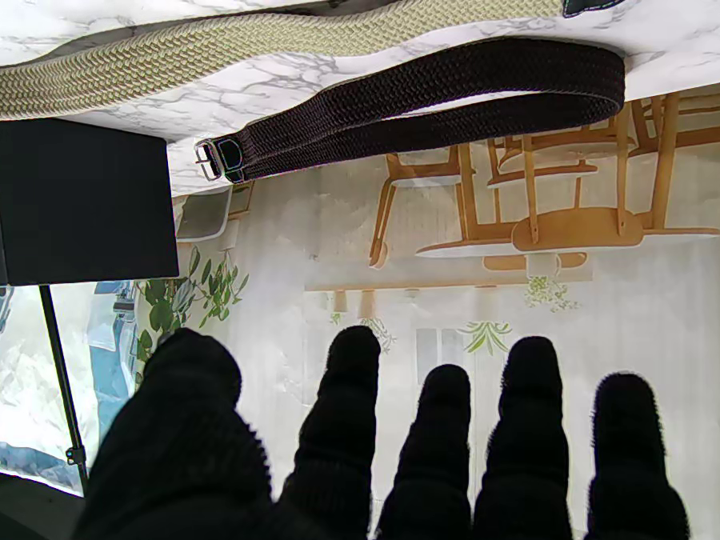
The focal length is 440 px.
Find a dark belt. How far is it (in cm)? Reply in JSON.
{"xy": [342, 126], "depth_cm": 36.1}
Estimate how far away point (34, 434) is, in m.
1.392
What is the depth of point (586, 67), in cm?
29.5
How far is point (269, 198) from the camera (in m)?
0.878
